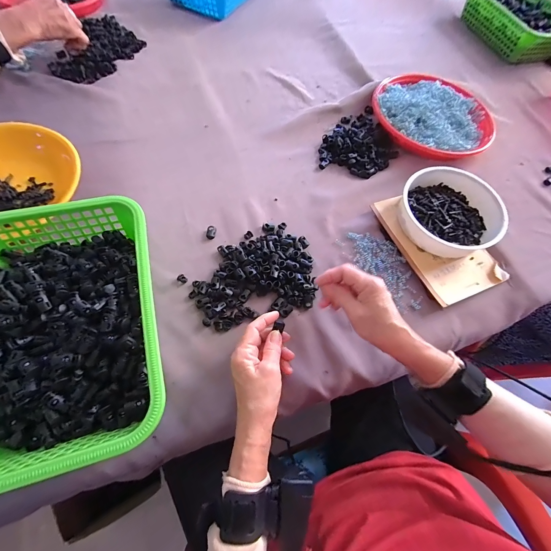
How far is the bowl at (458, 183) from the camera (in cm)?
45.5
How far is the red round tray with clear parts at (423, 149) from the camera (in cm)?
56.6
